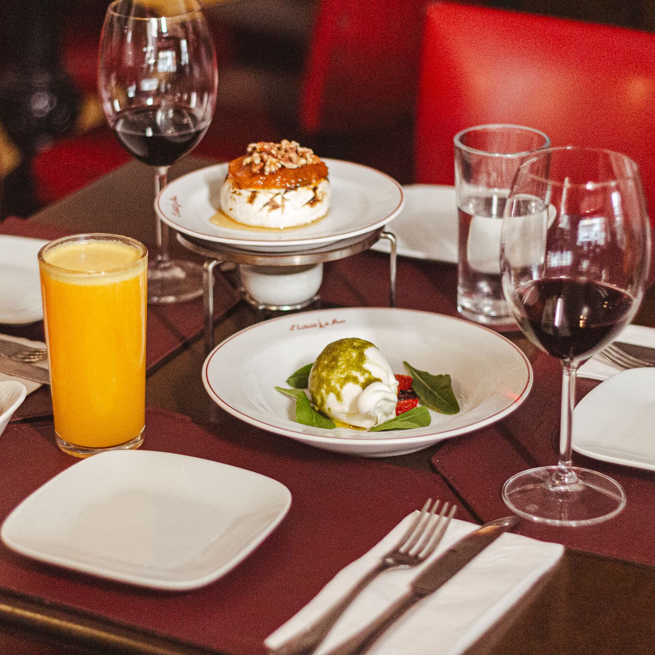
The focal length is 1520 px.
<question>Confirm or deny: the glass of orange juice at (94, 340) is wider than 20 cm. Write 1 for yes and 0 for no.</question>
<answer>0</answer>
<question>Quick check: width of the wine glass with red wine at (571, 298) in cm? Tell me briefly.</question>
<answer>I'd say 7.9 cm.</answer>
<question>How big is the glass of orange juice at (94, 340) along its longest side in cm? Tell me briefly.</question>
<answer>Approximately 13.9 cm.</answer>
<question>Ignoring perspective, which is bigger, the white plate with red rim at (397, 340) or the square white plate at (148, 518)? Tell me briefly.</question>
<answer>The white plate with red rim is physically larger.</answer>
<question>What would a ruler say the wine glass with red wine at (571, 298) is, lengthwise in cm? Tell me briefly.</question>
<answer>Best guess, 22.5 cm.</answer>
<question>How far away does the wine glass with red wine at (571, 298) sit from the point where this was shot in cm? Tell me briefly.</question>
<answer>About 91.2 cm from the camera.</answer>
